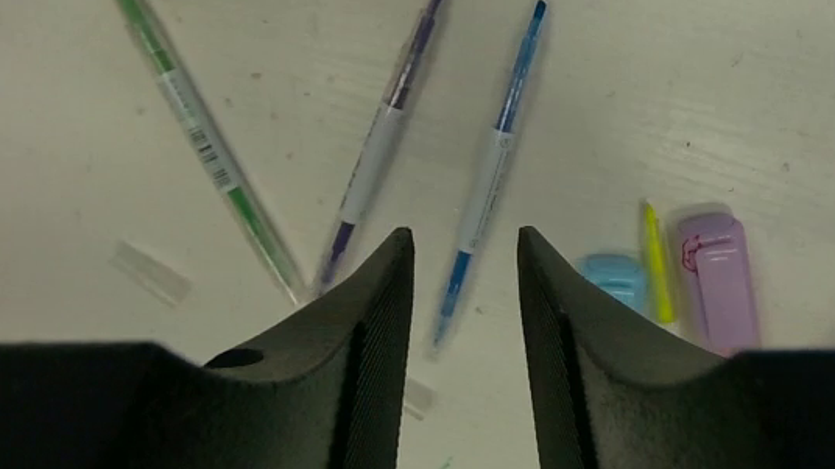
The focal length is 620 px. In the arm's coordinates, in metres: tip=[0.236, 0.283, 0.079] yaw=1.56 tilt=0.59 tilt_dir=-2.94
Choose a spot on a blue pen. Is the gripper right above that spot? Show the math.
Blue pen: at (482, 201)
Spot straight below the gripper: (497, 149)
Offset right in the image ≈ -0.006 m
Offset up in the image ≈ -0.020 m
Image right, in the arm's axes = (cos(yaw), sin(yaw)) = (cos(1.56), sin(1.56)) = (0.011, 1.000)
Image up, in the arm's axes = (-sin(yaw), cos(yaw)) = (-1.000, 0.011)
Move = offset right * image right + offset up * image up = -0.006 * (0.011, 1.000) + (-0.020) * (-1.000, 0.011) = (0.020, -0.006) m
Target = tip + move = (0.236, 0.283) + (0.020, -0.006) = (0.256, 0.277) m
Length of the move = sqrt(0.020^2 + (-0.006)^2) = 0.021 m
Lined up (within 0.02 m)? 0.021 >= 0.02, so no
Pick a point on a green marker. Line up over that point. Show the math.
Green marker: at (176, 86)
Spot straight below the gripper: (497, 149)
Offset right in the image ≈ -0.116 m
Offset up in the image ≈ 0.022 m
Image right, in the arm's axes = (cos(yaw), sin(yaw)) = (cos(1.56), sin(1.56)) = (0.011, 1.000)
Image up, in the arm's axes = (-sin(yaw), cos(yaw)) = (-1.000, 0.011)
Move = offset right * image right + offset up * image up = -0.116 * (0.011, 1.000) + 0.022 * (-1.000, 0.011) = (-0.023, -0.116) m
Target = tip + move = (0.236, 0.283) + (-0.023, -0.116) = (0.213, 0.167) m
Length of the move = sqrt((-0.023)^2 + (-0.116)^2) = 0.118 m
Lined up already (within 0.02 m)? 0.118 >= 0.02, so no
